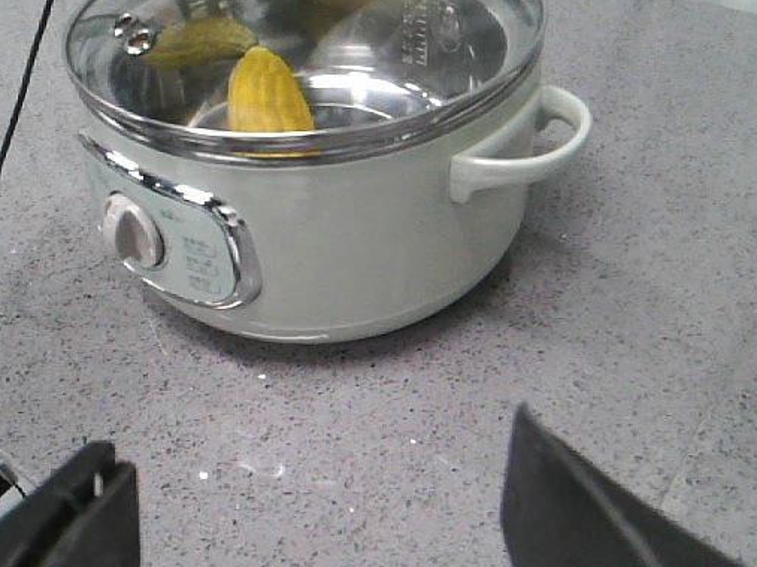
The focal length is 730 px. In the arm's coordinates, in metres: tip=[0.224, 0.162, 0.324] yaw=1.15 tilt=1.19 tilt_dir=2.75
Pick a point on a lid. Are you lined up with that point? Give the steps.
Lid: pixel (400, 47)
Going straight down, the gripper lands: below the image
Error right in the image: about 0.051 m
Error up in the image: about 0.377 m
Image right, in the arm's axes = (cos(yaw), sin(yaw)) = (cos(1.15), sin(1.15)) = (0.408, 0.913)
Image up, in the arm's axes = (-sin(yaw), cos(yaw)) = (-0.913, 0.408)
Move = error right * image right + error up * image up = 0.051 * (0.408, 0.913) + 0.377 * (-0.913, 0.408) = (-0.323, 0.200) m
Goal = tip + move = (0.224, 0.162) + (-0.323, 0.200) = (-0.099, 0.362) m
Distance to move = sqrt((-0.323)^2 + 0.200^2) = 0.380 m
Lined up (within 0.02 m)? 0.380 >= 0.02, so no
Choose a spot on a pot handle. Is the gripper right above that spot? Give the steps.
Pot handle: pixel (474, 173)
Going straight down, the gripper lands: below the image
Error right in the image: about 0.064 m
Error up in the image: about 0.198 m
Image right, in the arm's axes = (cos(yaw), sin(yaw)) = (cos(1.15), sin(1.15)) = (0.408, 0.913)
Image up, in the arm's axes = (-sin(yaw), cos(yaw)) = (-0.913, 0.408)
Move = error right * image right + error up * image up = 0.064 * (0.408, 0.913) + 0.198 * (-0.913, 0.408) = (-0.155, 0.139) m
Goal = tip + move = (0.224, 0.162) + (-0.155, 0.139) = (0.069, 0.301) m
Distance to move = sqrt((-0.155)^2 + 0.139^2) = 0.208 m
Lined up (within 0.02 m)? 0.208 >= 0.02, so no
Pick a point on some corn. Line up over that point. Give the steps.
Corn: pixel (265, 102)
Going straight down, the gripper lands: below the image
Error right in the image: about -0.031 m
Error up in the image: about 0.307 m
Image right, in the arm's axes = (cos(yaw), sin(yaw)) = (cos(1.15), sin(1.15)) = (0.408, 0.913)
Image up, in the arm's axes = (-sin(yaw), cos(yaw)) = (-0.913, 0.408)
Move = error right * image right + error up * image up = -0.031 * (0.408, 0.913) + 0.307 * (-0.913, 0.408) = (-0.293, 0.097) m
Goal = tip + move = (0.224, 0.162) + (-0.293, 0.097) = (-0.069, 0.259) m
Distance to move = sqrt((-0.293)^2 + 0.097^2) = 0.309 m
Lined up to begin with (within 0.02 m)? 0.309 >= 0.02, so no
